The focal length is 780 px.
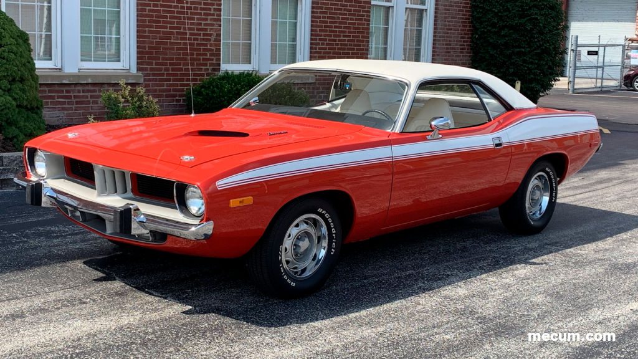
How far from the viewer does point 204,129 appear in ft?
18.1

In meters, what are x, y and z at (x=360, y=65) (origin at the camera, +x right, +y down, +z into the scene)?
(0.35, -0.96, 6.54)

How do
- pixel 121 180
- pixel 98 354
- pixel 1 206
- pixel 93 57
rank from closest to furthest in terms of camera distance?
1. pixel 98 354
2. pixel 121 180
3. pixel 1 206
4. pixel 93 57

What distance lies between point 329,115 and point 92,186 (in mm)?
1909

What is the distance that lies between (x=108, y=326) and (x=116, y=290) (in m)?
0.67

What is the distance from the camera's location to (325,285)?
5445 millimetres

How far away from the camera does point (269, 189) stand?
4.71 m

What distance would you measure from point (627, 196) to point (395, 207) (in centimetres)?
475

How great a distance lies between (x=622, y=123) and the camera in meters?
18.3

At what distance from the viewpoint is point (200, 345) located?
4.27 meters

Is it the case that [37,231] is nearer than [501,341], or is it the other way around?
[501,341]

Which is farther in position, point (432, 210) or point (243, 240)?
point (432, 210)

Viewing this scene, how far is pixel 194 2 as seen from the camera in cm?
1191

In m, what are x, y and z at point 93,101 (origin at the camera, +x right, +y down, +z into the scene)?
(-3.14, -1.09, 10.90)

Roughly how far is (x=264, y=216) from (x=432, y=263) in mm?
1906

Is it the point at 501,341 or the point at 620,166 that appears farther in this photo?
the point at 620,166

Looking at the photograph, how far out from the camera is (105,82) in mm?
10953

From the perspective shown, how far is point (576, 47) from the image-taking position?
28250 mm

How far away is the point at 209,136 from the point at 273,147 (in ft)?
1.77

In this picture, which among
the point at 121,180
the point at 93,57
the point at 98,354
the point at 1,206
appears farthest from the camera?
the point at 93,57

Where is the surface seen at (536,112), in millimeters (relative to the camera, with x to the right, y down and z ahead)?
(1981, -611, 7137)

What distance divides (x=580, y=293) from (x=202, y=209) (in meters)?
2.75

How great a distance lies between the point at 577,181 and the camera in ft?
33.5
